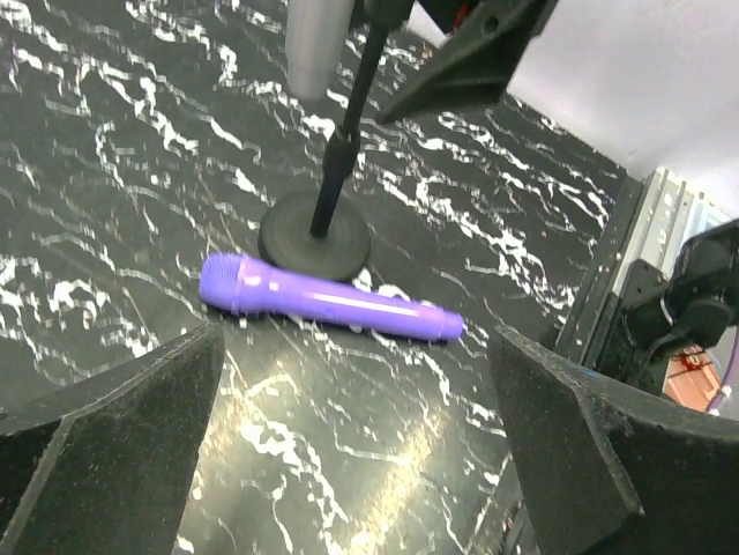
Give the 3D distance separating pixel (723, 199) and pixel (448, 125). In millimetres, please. 412 mm
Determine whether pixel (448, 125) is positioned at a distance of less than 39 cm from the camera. no
